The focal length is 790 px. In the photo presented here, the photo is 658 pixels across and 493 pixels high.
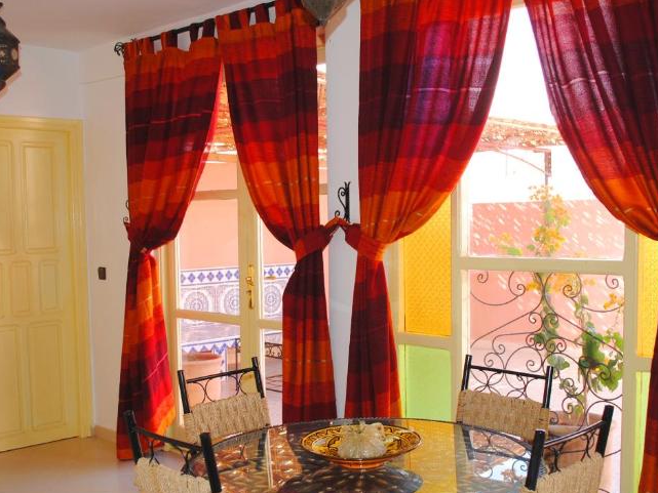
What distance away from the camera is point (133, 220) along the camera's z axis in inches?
196

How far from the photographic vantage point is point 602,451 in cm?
224

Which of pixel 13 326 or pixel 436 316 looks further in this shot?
pixel 13 326

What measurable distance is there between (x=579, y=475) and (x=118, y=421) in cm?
372

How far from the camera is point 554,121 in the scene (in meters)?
3.16

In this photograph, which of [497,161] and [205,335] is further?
[205,335]

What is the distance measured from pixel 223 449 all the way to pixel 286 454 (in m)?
0.25

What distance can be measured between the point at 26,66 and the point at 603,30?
3.85 metres

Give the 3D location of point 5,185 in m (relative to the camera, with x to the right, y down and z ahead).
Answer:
(-2.14, -0.41, 5.27)

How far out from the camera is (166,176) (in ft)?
15.6

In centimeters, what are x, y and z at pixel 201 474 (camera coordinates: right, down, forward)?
(-40, 71, 244)

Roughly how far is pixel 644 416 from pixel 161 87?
10.6 ft

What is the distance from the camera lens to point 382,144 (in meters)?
3.58

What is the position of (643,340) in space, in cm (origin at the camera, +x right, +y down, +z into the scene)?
(124, 37, 313)

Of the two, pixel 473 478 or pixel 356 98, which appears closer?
pixel 473 478

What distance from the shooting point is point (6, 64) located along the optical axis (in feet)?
12.3

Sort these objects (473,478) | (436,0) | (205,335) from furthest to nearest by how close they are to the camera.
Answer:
(205,335) > (436,0) > (473,478)

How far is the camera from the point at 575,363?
11.1ft

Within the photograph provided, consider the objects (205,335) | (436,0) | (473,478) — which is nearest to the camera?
(473,478)

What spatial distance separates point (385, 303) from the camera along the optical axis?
12.0 feet

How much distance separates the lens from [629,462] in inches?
124

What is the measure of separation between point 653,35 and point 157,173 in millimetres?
2939

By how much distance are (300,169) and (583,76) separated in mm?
1497
